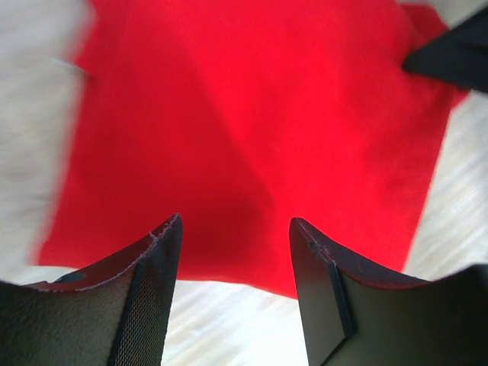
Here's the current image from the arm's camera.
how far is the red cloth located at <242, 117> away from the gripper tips That's about 7.0 centimeters.
